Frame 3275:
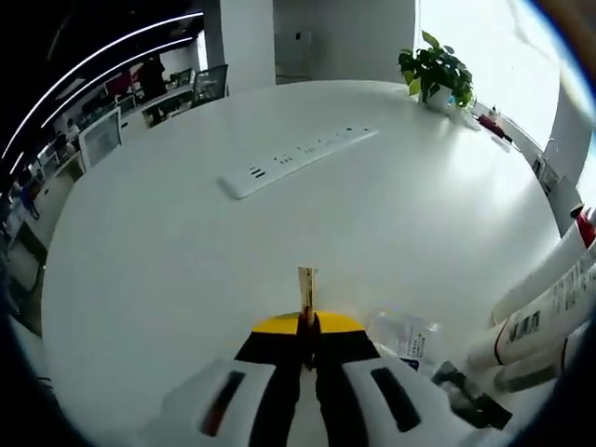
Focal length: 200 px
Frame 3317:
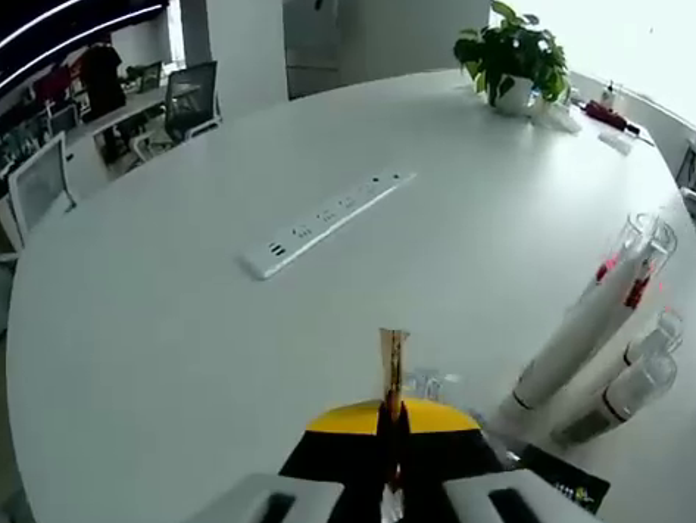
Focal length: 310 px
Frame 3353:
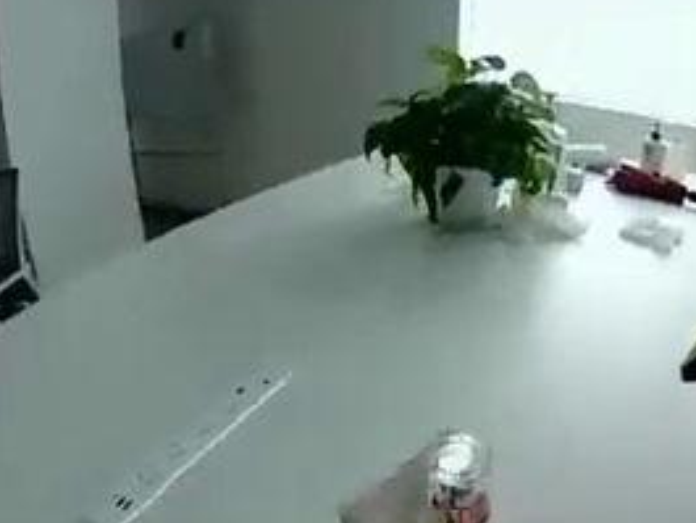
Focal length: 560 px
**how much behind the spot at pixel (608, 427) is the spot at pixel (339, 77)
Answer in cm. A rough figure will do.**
226 centimetres.

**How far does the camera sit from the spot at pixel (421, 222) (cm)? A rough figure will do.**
114 centimetres.

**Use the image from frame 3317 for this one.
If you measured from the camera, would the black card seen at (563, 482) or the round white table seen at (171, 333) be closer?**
The black card.

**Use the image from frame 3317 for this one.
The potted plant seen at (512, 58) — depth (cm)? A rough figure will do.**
63 centimetres.

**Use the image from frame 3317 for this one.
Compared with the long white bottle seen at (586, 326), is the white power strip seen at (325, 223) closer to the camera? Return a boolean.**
False

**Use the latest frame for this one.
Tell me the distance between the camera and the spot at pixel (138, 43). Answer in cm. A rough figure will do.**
340 centimetres.

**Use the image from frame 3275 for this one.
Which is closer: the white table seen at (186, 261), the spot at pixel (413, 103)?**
The white table seen at (186, 261).

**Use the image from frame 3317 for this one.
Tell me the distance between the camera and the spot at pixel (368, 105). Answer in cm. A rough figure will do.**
81 centimetres.

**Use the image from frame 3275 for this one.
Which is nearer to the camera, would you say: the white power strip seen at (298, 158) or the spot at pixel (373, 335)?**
The spot at pixel (373, 335).

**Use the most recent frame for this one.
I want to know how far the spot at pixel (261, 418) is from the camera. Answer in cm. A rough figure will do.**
58 centimetres.

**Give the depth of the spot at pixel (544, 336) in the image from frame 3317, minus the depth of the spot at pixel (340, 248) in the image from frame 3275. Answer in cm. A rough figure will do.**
9 centimetres.

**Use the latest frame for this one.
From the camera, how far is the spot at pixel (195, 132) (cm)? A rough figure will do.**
340 centimetres.

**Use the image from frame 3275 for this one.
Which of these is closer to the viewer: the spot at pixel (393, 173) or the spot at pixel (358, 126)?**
The spot at pixel (393, 173).

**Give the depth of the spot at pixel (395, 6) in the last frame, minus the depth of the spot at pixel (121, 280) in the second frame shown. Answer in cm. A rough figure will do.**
216 centimetres.

